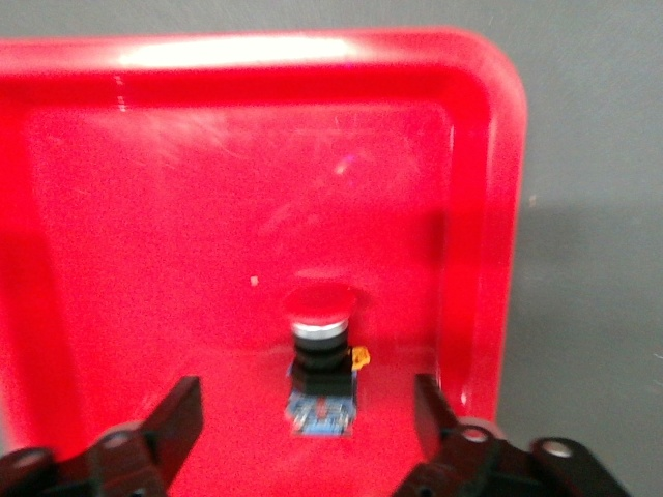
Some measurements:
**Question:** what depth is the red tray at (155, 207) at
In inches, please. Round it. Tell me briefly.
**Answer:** The camera sees the red tray at (155, 207) at a depth of 8 inches.

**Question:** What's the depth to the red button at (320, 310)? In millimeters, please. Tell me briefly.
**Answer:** The red button at (320, 310) has a depth from the camera of 193 millimeters.

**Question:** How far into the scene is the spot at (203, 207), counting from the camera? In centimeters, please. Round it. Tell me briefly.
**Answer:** The estimated depth of the spot at (203, 207) from the camera is 21 centimeters.

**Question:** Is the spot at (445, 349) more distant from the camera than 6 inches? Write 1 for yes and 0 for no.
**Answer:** 1

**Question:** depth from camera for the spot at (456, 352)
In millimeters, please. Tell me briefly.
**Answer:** From the viewpoint of this photo, the spot at (456, 352) is 207 millimeters away.

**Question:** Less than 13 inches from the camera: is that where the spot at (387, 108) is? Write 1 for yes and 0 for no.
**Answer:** 1

